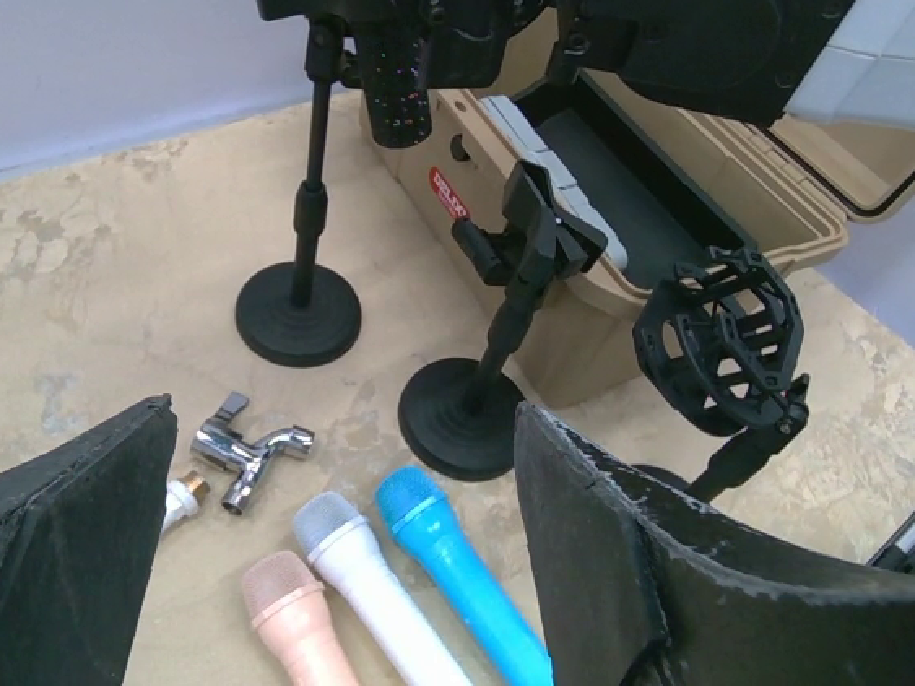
If the image were mirrored left to right before planning, on which side, left or right, would the pink microphone near (283, 592) appear?
=> right
Hit the pink microphone near (283, 592) sideways toward the farthest side edge of the frame. Which way is that, left or right?
=> right
Picture a shutter sliding up over the image from the bottom. Which gets covered first: the pink microphone near (283, 592) or the black microphone near (389, 44)?
=> the pink microphone
